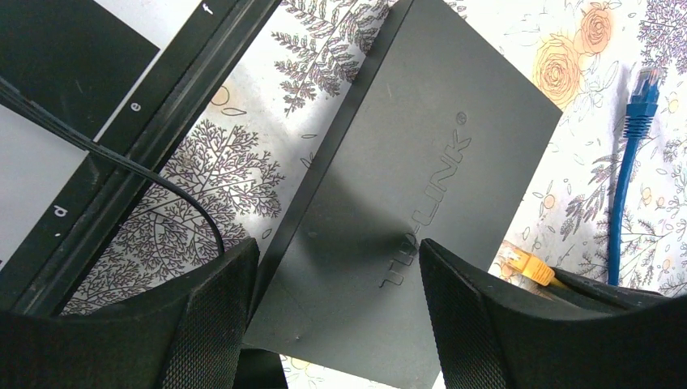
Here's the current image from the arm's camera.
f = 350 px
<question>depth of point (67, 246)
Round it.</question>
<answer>Approximately 10 centimeters</answer>
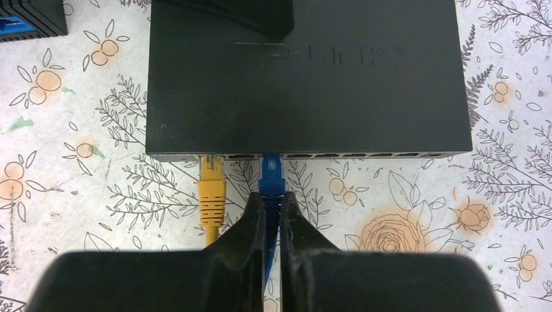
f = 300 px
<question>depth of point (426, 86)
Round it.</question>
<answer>Approximately 15 centimeters</answer>
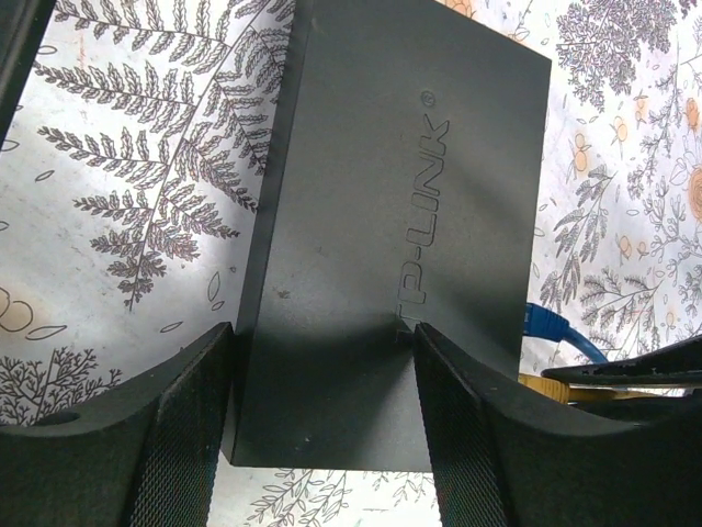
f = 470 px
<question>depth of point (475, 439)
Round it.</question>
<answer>Approximately 9 centimeters</answer>
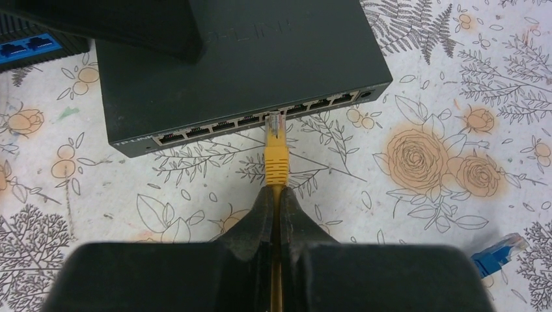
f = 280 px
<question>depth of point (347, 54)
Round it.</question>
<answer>Approximately 16 centimeters</answer>
